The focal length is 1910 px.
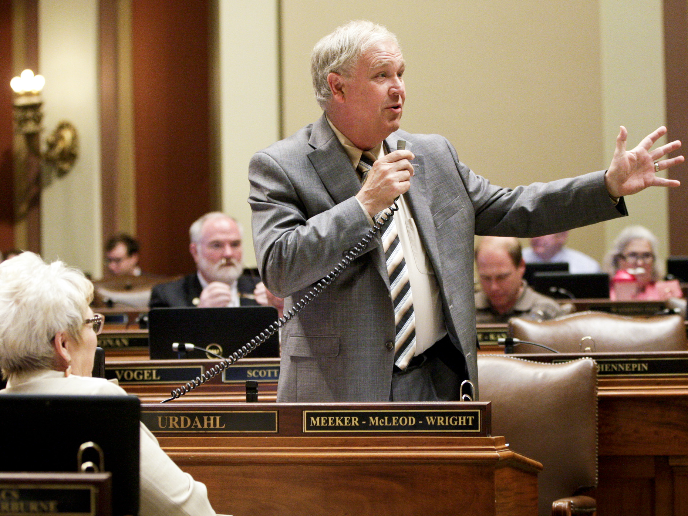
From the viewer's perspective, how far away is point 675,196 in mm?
15689

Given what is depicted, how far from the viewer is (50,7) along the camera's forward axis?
19.4m

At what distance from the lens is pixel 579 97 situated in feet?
49.8

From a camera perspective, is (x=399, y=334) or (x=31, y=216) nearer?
(x=399, y=334)

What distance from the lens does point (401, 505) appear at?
3.86 m

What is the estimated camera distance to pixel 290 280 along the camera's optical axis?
13.4ft

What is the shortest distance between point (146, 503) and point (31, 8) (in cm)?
1689

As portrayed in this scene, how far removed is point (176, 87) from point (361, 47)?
47.5ft

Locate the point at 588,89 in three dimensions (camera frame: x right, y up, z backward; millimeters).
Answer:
(1940, 1336, -15173)

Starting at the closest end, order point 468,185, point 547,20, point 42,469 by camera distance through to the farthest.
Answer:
point 42,469 < point 468,185 < point 547,20

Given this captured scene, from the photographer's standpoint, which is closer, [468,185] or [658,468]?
[468,185]

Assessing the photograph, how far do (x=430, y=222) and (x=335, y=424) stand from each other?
0.64 meters

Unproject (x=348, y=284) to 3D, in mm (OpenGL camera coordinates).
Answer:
(11, -60, -4273)

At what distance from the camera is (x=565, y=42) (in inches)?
596

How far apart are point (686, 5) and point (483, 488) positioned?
12.5 m

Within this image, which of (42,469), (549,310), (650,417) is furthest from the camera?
(549,310)

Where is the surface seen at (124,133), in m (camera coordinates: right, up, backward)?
(-2.18, 1.23, -18.97)

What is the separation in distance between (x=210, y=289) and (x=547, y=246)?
5162 mm

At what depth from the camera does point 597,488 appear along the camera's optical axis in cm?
597

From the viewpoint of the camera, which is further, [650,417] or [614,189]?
[650,417]

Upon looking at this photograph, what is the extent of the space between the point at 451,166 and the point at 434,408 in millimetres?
882

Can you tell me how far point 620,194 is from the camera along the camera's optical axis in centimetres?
445

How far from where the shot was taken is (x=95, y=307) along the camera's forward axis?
11.0m
